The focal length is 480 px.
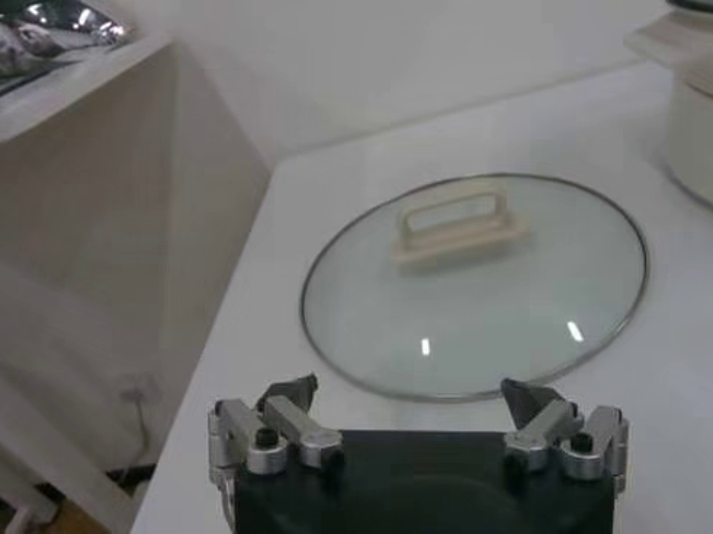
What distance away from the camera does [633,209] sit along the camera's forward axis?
0.38 meters

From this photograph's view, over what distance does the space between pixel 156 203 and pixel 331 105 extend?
332 mm

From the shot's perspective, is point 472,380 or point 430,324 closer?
point 472,380

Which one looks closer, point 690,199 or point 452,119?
point 690,199

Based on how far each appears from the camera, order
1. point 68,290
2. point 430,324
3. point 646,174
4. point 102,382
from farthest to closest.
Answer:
point 102,382, point 68,290, point 646,174, point 430,324

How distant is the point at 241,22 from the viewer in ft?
2.05

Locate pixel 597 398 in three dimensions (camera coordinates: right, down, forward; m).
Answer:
(0.140, 0.076, 0.267)

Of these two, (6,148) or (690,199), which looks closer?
(690,199)

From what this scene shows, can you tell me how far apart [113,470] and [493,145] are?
4.080ft

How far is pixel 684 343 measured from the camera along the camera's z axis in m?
0.28

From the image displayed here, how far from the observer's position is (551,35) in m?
0.61

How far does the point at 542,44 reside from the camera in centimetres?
61.3

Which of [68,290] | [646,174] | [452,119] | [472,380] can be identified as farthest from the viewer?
[68,290]

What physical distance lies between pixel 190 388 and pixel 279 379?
7.6cm

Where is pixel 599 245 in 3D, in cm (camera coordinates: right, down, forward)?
(18.9, -1.6, 35.8)

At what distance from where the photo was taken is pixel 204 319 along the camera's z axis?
0.93 m

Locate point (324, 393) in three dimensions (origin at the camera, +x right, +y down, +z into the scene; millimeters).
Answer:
(-22, 88, 335)

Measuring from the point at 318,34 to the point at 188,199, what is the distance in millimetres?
332

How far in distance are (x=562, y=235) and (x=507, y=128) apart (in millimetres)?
241

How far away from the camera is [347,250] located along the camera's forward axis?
46.3 cm

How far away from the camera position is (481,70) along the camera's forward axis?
638 mm

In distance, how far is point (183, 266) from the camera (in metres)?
0.86

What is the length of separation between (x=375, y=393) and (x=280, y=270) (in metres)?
0.20
